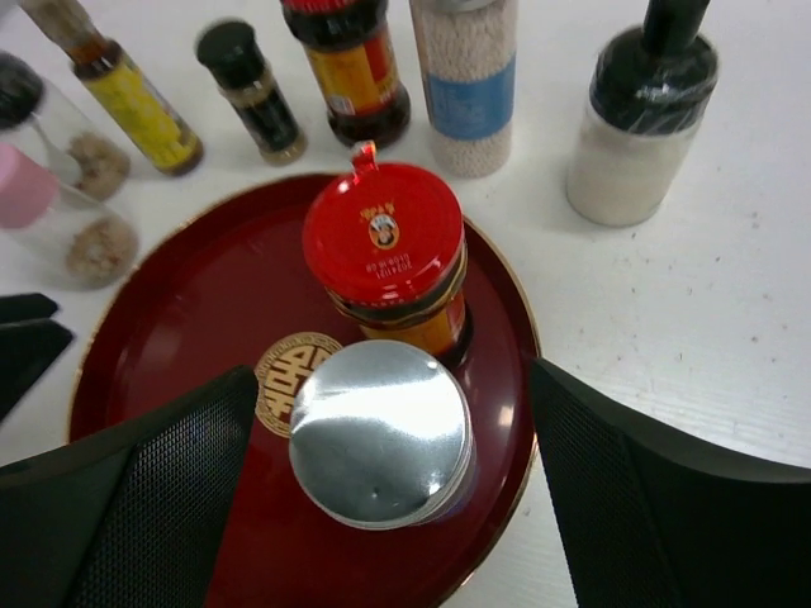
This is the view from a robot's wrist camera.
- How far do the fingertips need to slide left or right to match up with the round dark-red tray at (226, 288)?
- 126 millimeters left
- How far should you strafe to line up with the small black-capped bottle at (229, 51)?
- 106 millimeters left
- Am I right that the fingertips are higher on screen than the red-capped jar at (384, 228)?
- no
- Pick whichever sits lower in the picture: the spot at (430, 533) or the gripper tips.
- the spot at (430, 533)
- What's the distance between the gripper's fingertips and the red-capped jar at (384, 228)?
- about 72 millimeters
